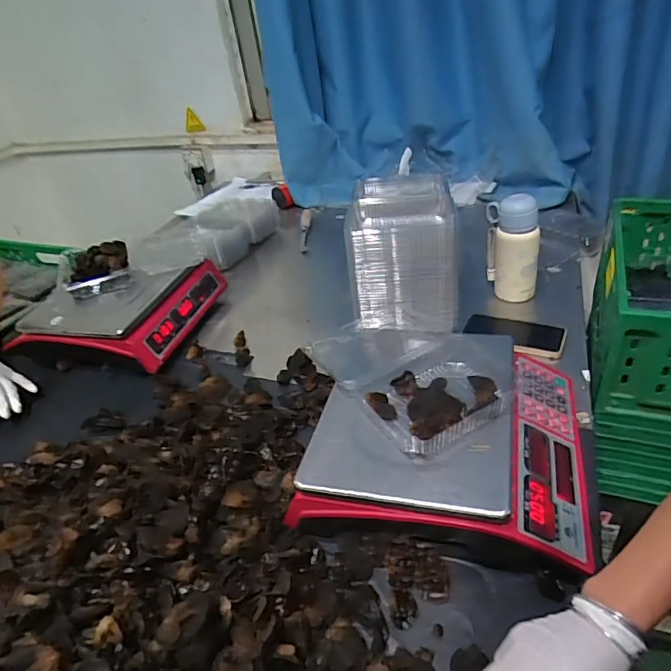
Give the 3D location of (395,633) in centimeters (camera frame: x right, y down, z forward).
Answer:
(6.0, 29.3, 49.0)

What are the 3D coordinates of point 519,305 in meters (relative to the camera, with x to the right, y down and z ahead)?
(0.343, -0.056, 0.928)

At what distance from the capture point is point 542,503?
20.34 inches

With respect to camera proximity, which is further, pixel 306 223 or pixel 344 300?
pixel 306 223

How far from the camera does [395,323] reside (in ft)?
2.448

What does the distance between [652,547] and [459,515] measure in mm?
164

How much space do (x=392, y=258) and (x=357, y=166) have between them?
931mm

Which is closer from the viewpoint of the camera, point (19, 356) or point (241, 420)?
point (241, 420)

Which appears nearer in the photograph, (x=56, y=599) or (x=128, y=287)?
(x=56, y=599)

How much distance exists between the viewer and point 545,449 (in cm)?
57.9

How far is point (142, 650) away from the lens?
1.459 feet

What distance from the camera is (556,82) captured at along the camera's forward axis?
117.4cm

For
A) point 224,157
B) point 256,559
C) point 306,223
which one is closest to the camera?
point 256,559

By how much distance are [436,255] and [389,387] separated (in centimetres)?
25.5

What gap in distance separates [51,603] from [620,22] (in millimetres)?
1376

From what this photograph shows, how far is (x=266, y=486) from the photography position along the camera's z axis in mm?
611

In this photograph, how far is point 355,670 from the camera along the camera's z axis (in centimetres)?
46.1

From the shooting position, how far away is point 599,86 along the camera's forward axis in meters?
1.169

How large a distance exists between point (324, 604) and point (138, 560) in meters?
0.188

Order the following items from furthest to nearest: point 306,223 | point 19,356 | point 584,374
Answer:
point 306,223, point 19,356, point 584,374

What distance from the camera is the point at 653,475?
0.801 metres

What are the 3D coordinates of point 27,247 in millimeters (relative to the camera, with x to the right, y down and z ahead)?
(-970, -276, 1659)

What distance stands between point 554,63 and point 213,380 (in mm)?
1019
